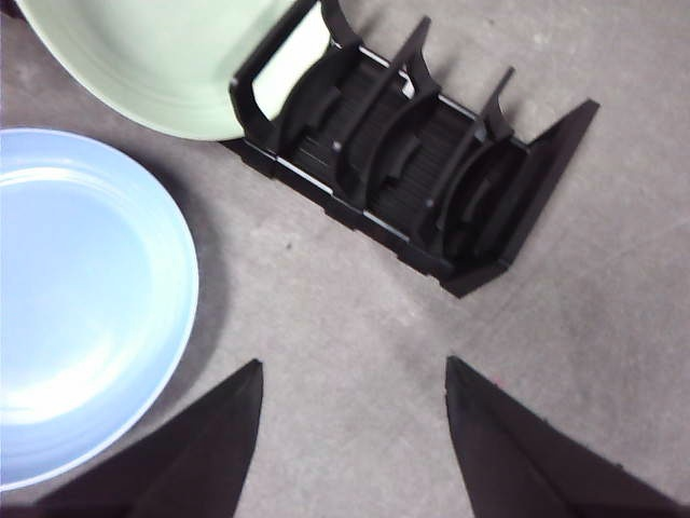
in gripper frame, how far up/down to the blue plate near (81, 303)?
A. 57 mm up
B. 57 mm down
B. 57 mm down

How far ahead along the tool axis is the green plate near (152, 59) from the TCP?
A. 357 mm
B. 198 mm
B. 198 mm

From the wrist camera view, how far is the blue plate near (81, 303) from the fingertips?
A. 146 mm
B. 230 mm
B. 230 mm

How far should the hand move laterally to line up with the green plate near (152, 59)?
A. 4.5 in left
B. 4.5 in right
A. 4.5 in left

